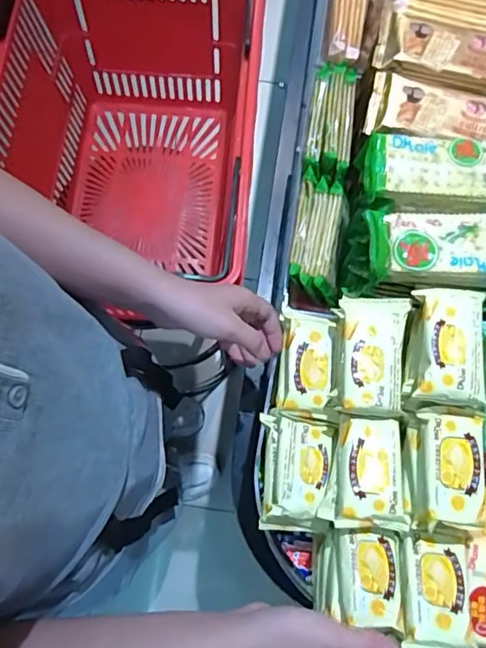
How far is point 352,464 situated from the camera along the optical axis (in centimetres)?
45.4

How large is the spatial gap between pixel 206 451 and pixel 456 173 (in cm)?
104.8

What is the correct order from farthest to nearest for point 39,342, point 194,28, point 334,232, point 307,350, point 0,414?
point 194,28 → point 334,232 → point 307,350 → point 39,342 → point 0,414

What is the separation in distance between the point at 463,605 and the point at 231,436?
988 mm

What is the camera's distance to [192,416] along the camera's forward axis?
4.525 feet

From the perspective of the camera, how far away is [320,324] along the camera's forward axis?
1.727 feet

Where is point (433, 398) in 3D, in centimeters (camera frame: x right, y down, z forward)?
(15.3, 6.0, 43.1)

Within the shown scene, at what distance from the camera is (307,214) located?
0.58 meters

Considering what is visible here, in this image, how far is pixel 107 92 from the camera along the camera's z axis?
0.91m

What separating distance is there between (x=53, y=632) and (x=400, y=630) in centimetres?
27.0

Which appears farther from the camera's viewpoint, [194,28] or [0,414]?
[194,28]

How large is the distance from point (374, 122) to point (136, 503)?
1.392ft

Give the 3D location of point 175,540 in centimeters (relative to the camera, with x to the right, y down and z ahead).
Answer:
(-17.2, 55.4, 136.3)

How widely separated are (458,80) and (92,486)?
1.625 feet

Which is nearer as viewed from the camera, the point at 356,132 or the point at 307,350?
the point at 307,350

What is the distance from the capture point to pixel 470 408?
0.45 metres

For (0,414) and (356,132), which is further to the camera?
(356,132)

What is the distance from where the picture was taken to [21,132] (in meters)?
0.86

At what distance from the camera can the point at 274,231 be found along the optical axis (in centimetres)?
73.8

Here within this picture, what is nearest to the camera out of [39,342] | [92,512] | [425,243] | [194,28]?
[39,342]

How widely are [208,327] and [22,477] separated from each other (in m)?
0.22

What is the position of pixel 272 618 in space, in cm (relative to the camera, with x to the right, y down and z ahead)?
(2.3, 22.6, 40.7)

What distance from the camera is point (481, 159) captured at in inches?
18.66
